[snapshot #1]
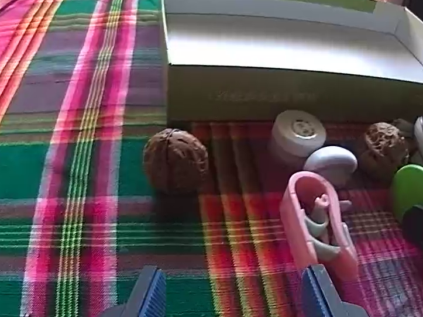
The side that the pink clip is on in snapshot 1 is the right.
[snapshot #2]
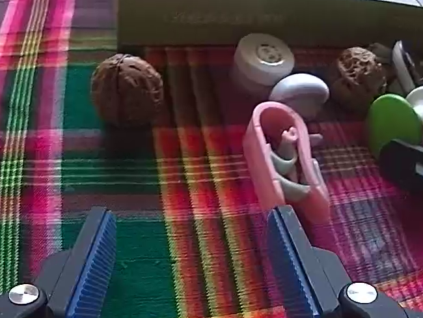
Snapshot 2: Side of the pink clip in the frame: right.
